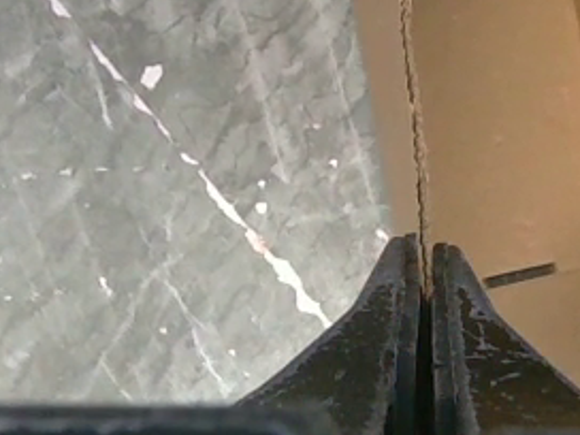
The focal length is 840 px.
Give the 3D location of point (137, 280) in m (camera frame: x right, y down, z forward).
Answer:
(-0.051, 0.021, 0.305)

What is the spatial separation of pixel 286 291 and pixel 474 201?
7.7 cm

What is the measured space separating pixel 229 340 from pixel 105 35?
0.12m

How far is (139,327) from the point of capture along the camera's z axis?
0.31m

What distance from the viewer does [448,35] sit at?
30.9 centimetres

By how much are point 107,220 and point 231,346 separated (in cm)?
6.2

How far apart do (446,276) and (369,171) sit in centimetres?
19.3

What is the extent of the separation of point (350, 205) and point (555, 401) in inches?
9.31

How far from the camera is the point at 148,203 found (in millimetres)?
305

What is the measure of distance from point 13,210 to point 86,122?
3.7 cm

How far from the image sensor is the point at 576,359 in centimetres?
31.7

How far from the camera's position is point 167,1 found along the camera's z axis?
0.30 meters

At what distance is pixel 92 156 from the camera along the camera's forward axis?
302 mm

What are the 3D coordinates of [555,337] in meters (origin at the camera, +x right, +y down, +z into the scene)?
(0.103, 0.047, 0.316)

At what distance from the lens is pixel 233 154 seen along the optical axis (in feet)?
1.01

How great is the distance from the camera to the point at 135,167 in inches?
11.96

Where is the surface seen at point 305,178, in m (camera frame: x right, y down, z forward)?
(0.007, -0.015, 0.310)

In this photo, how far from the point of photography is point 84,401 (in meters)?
0.30
